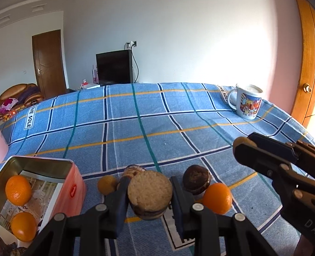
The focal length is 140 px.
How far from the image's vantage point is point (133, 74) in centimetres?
166.4

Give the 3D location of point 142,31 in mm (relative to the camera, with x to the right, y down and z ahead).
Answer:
(-155, -1116, 1348)

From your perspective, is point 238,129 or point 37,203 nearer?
point 37,203

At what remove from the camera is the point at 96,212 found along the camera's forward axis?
6.5cm

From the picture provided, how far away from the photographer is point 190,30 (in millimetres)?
1036

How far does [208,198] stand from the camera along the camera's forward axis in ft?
0.437

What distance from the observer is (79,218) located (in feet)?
0.199

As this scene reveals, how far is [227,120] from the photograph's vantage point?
1.146 feet

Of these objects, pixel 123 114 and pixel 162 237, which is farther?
pixel 123 114

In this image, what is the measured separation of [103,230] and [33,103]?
3.317 metres

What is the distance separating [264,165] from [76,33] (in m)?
3.587

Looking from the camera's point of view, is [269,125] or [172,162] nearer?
[172,162]

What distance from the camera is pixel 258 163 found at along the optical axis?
0.278ft

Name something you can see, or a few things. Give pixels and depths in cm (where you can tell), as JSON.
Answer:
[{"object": "small yellow fruit", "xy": [106, 184], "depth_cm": 14.9}, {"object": "dark brown fruit", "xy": [196, 178], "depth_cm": 15.9}, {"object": "pink tin", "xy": [74, 183], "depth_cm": 12.8}, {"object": "wooden door", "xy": [313, 79]}, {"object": "blue checked cloth", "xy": [154, 130], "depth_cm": 29.2}]

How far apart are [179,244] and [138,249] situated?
42 mm

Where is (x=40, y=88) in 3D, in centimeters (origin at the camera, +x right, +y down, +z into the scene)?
(-321.5, -124.7, 287.6)

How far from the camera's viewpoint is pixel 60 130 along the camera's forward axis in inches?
10.90

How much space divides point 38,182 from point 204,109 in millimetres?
425
